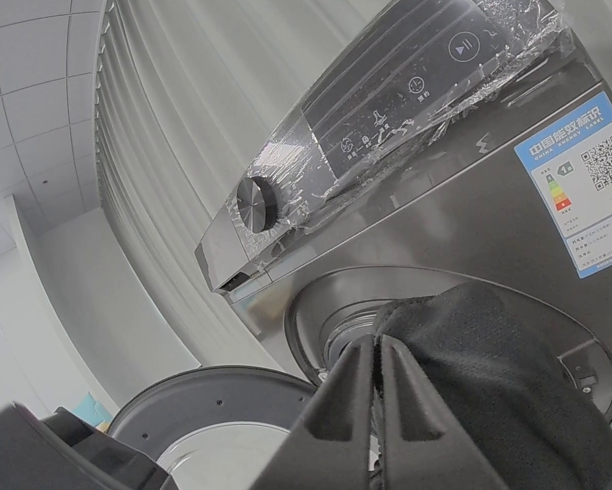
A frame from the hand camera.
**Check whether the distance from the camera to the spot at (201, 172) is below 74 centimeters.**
No

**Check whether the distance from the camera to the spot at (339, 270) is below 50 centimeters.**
Yes

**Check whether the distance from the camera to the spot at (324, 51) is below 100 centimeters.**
Yes

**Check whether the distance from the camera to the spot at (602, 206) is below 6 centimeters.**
No

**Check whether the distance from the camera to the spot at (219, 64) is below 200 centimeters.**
Yes

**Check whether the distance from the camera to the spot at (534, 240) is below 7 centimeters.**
No

